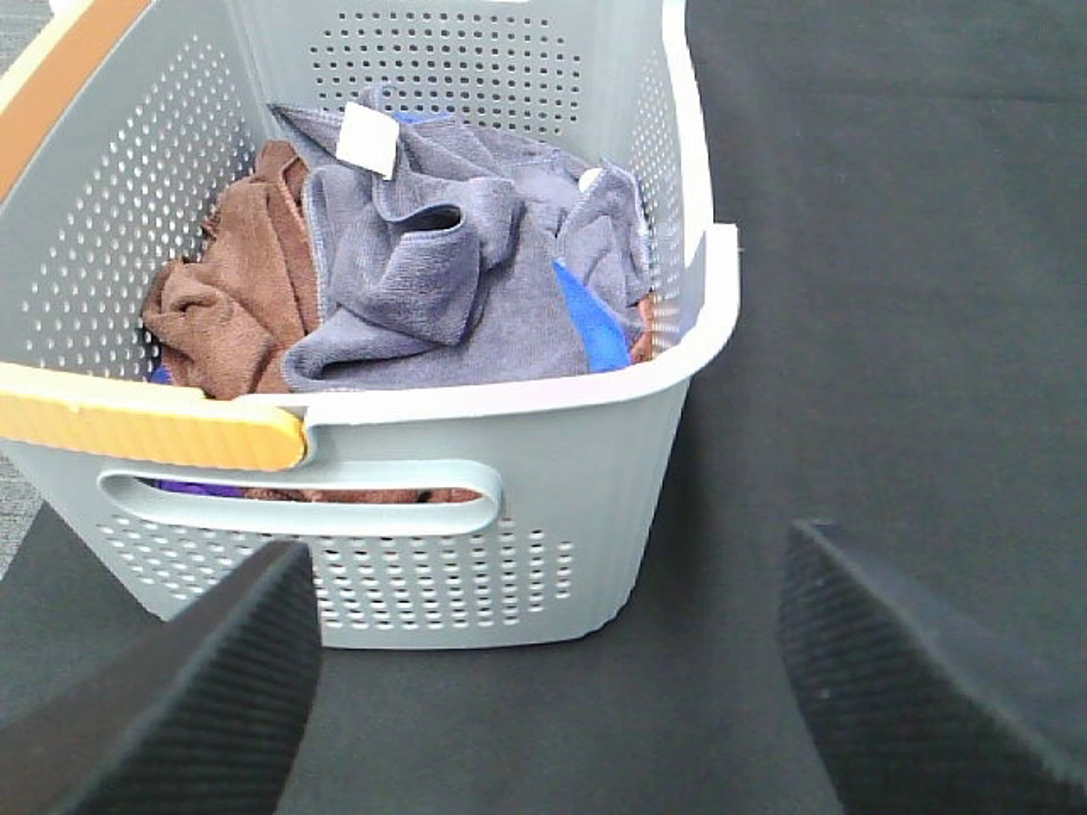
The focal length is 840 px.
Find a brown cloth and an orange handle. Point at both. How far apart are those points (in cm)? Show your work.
Brown cloth: pixel (230, 289), depth ≈ 42.2 cm
Orange handle: pixel (155, 433), depth ≈ 22.2 cm
Gap across the image ≈ 7.9 cm
Depth gap = 42.2 - 22.2 = 20.0 cm
Total distance = √(gap across the image² + depth gap²) = √(7.9² + 20.0²) = 21.5 cm
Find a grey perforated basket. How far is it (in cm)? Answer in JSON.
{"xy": [495, 442], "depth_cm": 23.8}
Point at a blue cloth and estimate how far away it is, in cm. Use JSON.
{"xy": [586, 313], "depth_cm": 43.1}
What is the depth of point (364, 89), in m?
0.54
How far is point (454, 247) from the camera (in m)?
0.36
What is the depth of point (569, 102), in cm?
54.7
